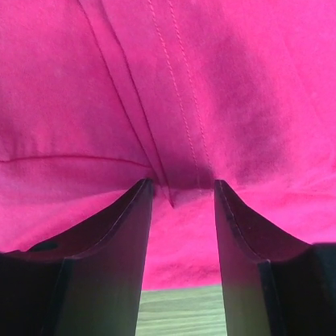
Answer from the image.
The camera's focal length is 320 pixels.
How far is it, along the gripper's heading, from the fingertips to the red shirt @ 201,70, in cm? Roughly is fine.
3
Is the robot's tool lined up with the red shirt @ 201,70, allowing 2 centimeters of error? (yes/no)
No
